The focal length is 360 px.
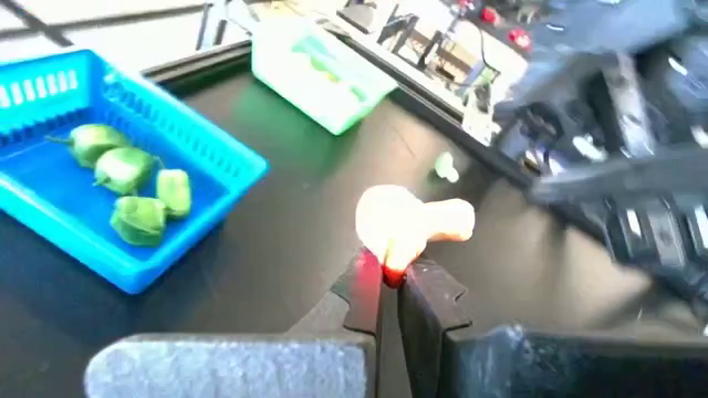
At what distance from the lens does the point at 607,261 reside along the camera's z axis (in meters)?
0.52

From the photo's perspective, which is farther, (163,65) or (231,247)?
(163,65)

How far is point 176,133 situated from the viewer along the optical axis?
0.26m

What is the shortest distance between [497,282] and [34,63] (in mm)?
413

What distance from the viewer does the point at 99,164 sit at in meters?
0.23

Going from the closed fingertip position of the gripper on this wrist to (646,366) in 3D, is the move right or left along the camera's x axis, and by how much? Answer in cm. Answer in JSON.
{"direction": "right", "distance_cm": 1.9}

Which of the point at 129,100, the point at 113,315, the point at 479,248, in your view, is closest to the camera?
the point at 113,315

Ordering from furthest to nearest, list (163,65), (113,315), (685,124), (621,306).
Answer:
(621,306)
(163,65)
(113,315)
(685,124)

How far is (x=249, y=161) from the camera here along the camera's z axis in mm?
247

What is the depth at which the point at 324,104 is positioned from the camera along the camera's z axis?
0.40m

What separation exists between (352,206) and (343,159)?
0.226 ft

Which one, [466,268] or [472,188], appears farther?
[472,188]

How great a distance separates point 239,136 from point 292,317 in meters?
0.19

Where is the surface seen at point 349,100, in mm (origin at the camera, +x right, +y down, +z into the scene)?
(-8, -109, 383)

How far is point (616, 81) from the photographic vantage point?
0.17 m

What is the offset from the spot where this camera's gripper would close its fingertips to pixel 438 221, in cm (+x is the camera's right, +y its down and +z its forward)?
(1.5, -1.3, 0.0)

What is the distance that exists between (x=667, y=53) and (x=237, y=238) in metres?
0.27

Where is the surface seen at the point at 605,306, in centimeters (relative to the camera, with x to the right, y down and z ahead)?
(30.8, 12.9, 43.7)

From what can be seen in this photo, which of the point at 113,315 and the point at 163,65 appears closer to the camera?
the point at 113,315

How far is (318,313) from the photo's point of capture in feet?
0.21

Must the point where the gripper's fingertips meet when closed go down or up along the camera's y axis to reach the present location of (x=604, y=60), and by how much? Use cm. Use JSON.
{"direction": "up", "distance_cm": 8.8}

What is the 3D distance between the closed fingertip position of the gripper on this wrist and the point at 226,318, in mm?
155

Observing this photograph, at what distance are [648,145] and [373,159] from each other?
283 mm

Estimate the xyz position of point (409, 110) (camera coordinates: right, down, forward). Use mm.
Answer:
(84, -144, 562)

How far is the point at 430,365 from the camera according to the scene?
66mm

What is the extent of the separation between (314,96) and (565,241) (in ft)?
1.31

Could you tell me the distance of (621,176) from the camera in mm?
160
